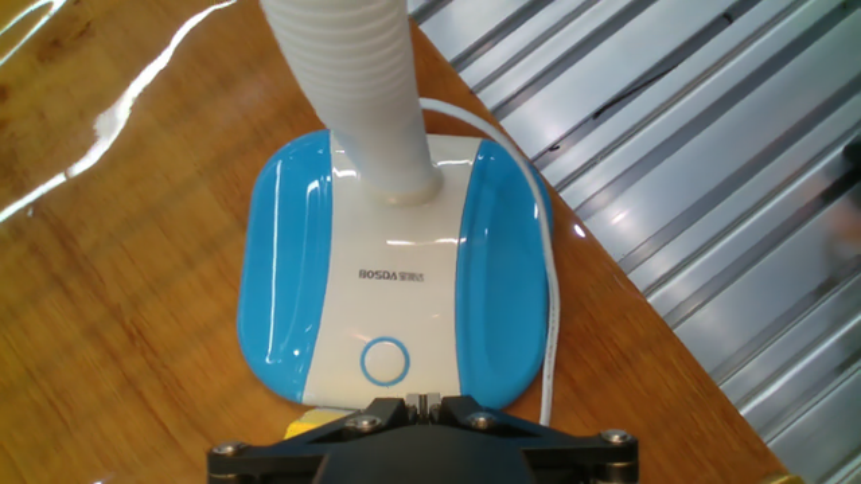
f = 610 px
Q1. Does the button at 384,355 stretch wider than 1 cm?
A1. yes

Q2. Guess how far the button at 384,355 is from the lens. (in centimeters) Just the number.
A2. 32.3

